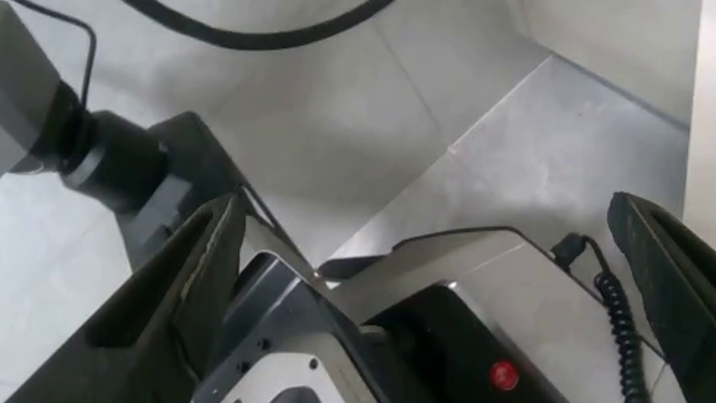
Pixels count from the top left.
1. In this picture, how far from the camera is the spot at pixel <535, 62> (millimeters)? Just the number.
876
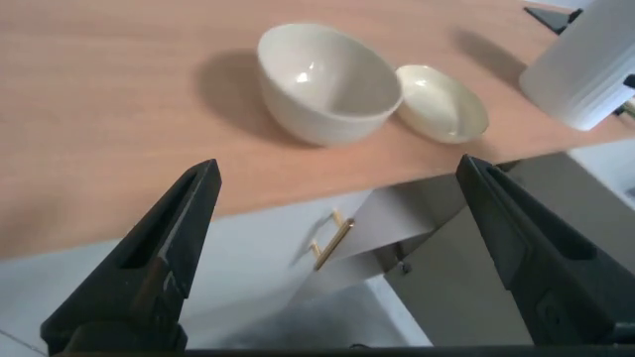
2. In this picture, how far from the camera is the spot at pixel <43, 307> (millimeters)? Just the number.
296
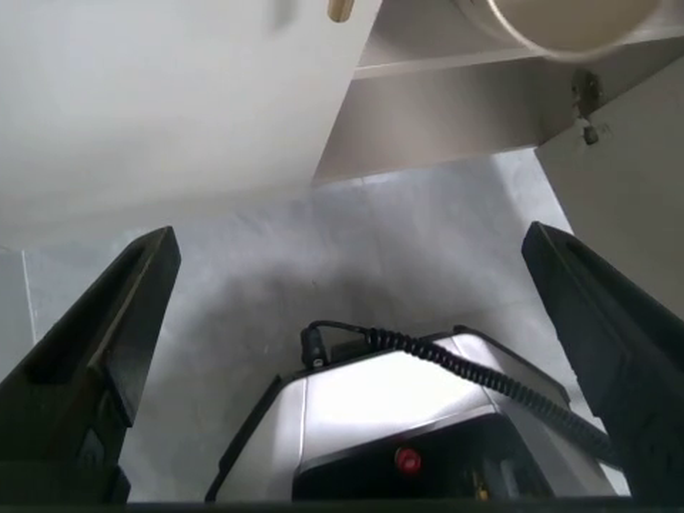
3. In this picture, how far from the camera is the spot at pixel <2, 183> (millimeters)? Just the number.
370
